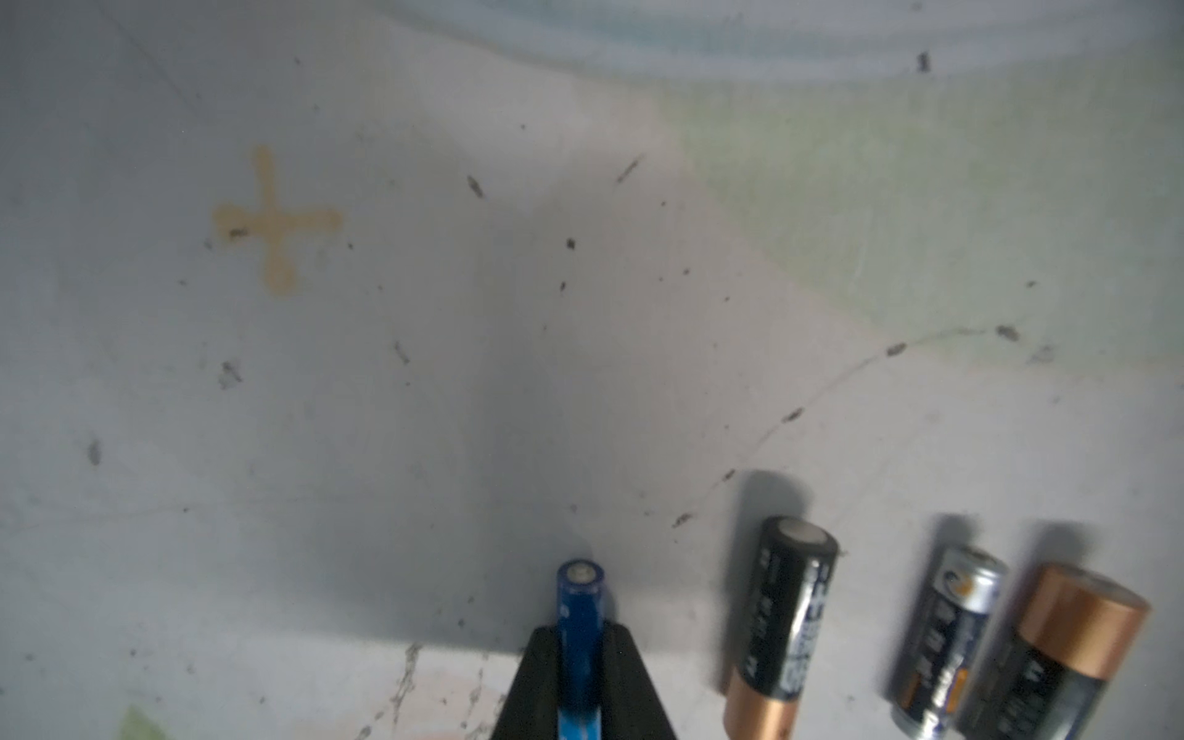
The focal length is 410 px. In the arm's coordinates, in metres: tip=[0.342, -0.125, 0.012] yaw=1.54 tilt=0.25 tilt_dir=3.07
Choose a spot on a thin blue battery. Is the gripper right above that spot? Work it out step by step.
Thin blue battery: pixel (580, 596)
Spot straight below the gripper: (580, 629)
Error right in the picture ~ 0.000 m
Error up in the picture ~ 0.013 m
Picture right, in the arm's axes = (cos(yaw), sin(yaw)) = (cos(1.54), sin(1.54)) = (0.031, 1.000)
Picture up, in the arm's axes = (-sin(yaw), cos(yaw)) = (-1.000, 0.031)
Move = error right * picture right + error up * picture up = 0.000 * (0.031, 1.000) + 0.013 * (-1.000, 0.031) = (-0.013, 0.000) m
Goal = tip + move = (0.342, -0.125) + (-0.013, 0.000) = (0.329, -0.125) m
Distance to move = sqrt((-0.013)**2 + 0.000**2) = 0.013 m
Lined up (within 0.02 m)? 0.013 < 0.02, so yes
